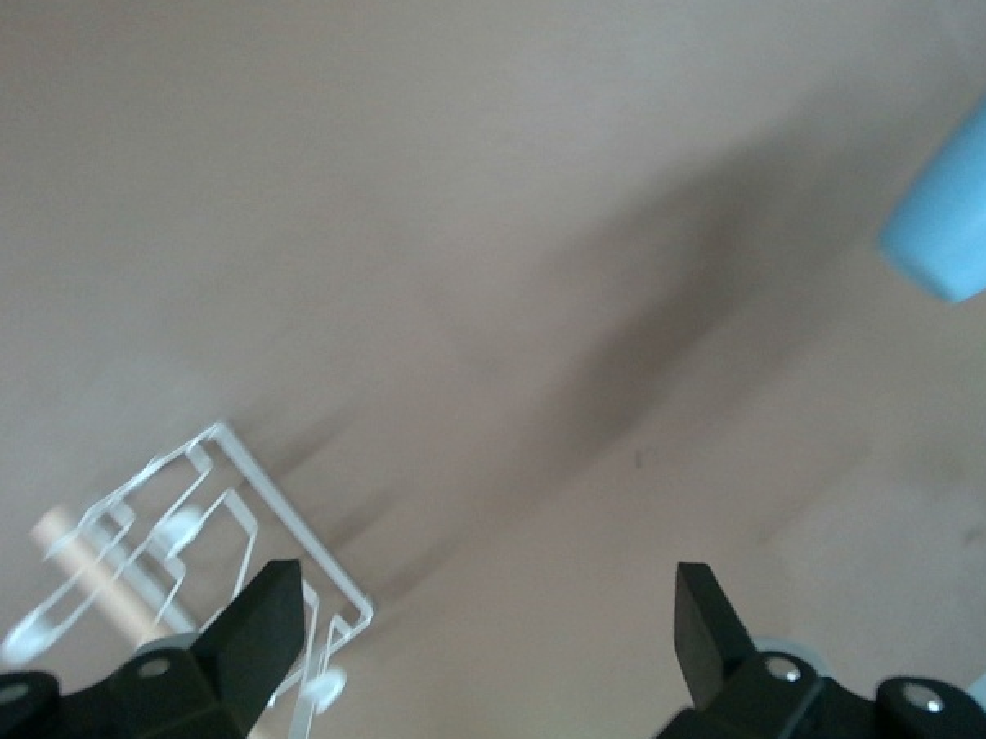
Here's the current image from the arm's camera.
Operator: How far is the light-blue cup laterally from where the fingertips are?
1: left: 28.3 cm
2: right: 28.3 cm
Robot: 2
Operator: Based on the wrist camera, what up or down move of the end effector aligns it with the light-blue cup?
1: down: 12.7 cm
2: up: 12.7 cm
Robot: 2
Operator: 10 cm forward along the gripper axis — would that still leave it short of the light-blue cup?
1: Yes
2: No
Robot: 1
